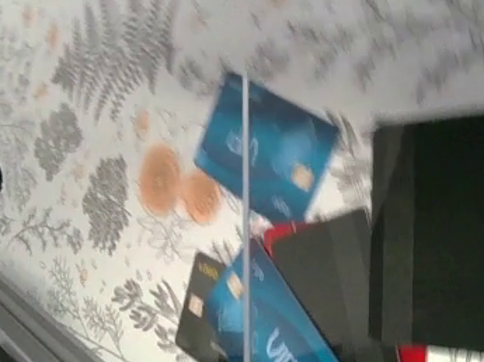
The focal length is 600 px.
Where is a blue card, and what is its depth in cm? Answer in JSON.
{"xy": [292, 136], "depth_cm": 27.5}
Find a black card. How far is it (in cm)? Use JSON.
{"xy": [441, 157], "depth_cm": 22.0}
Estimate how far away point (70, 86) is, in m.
0.439
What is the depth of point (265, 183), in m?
0.285
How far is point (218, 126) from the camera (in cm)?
31.3
